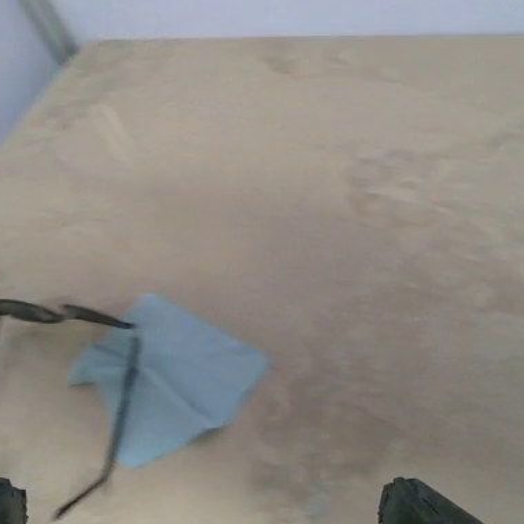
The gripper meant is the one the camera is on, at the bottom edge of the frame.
[INFO] remaining TCP advance to the light-blue cloth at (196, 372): 26.1 centimetres
[INFO] side offset from the fingertips to the light-blue cloth: 0.6 centimetres to the left
